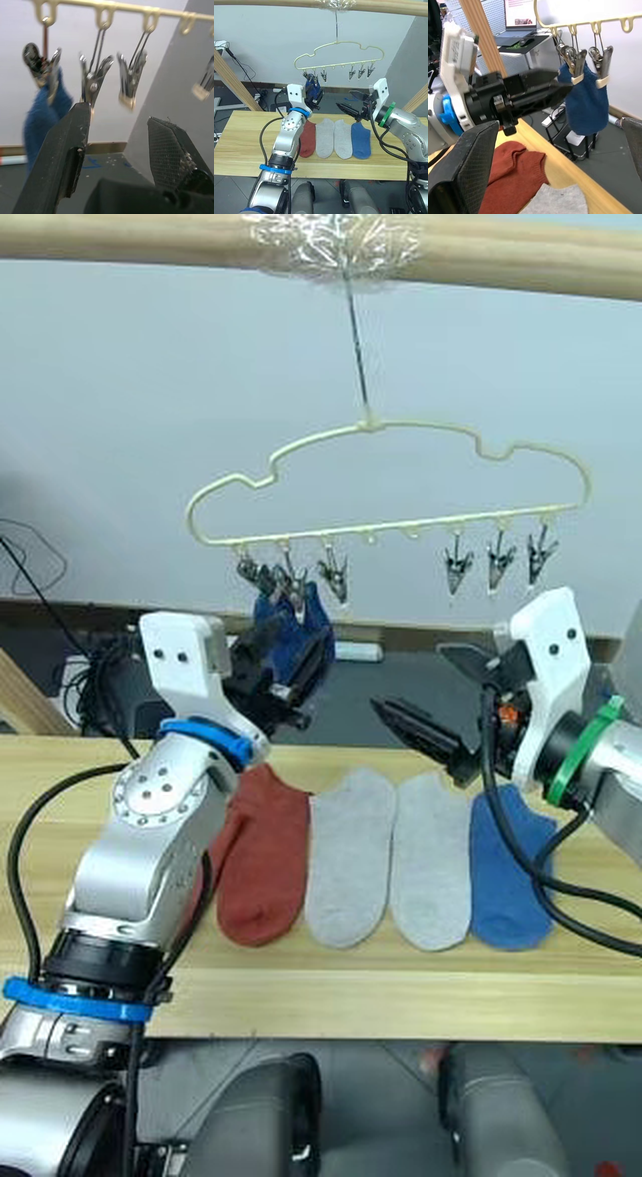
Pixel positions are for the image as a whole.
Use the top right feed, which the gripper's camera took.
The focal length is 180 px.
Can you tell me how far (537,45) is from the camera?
1.048 meters

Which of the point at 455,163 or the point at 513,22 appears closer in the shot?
the point at 455,163

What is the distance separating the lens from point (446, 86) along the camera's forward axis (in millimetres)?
183

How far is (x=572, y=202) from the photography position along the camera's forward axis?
0.293m

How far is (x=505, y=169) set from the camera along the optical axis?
0.362 m

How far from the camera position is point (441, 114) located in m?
0.186

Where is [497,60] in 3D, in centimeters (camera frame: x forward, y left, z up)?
(51.0, 10.6, 13.3)

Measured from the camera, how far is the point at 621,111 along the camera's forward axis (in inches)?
48.01

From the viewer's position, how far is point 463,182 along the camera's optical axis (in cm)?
6.4

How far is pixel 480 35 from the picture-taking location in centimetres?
46.1

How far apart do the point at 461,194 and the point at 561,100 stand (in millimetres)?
154

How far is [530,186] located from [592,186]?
0.114 metres

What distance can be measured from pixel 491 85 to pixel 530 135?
0.884 feet

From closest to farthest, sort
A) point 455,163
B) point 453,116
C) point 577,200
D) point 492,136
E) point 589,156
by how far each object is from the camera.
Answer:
point 455,163 < point 492,136 < point 453,116 < point 577,200 < point 589,156

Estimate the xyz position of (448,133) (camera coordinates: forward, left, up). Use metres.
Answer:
(0.195, 0.092, -0.028)

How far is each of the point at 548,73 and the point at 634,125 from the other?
0.143 metres

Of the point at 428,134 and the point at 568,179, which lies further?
the point at 568,179

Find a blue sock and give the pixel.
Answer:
(584, 104)
